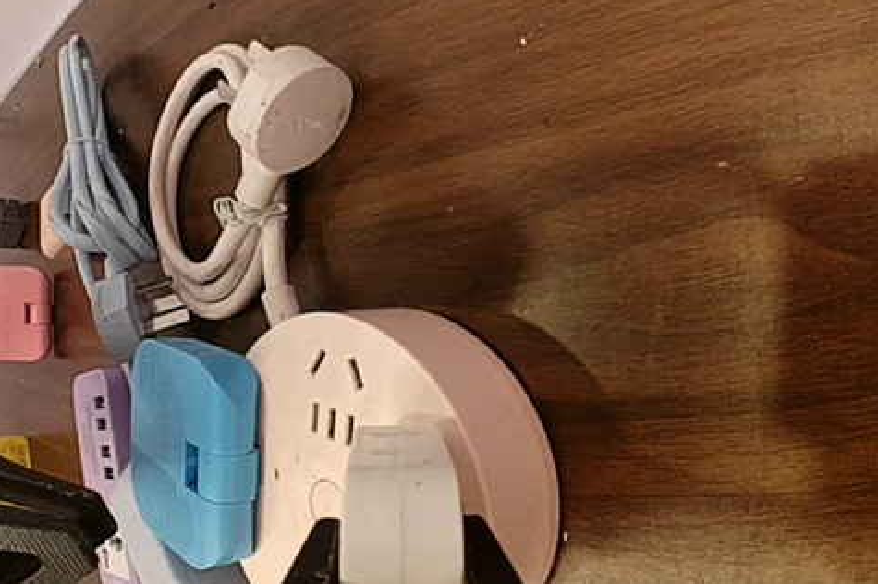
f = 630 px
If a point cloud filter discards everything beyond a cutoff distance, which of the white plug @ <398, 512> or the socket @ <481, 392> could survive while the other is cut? the white plug
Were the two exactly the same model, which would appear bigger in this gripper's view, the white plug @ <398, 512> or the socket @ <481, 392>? the white plug
